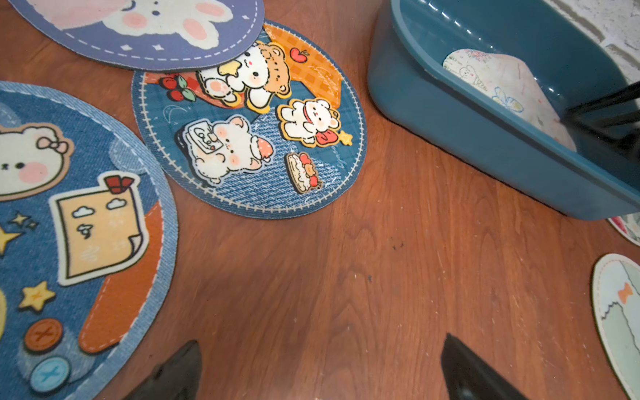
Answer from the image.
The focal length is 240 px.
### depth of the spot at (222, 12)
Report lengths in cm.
21.3 cm.

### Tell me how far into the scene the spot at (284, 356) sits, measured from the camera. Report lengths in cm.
14.3 cm.

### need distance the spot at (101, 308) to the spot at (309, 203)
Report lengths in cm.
12.7 cm.

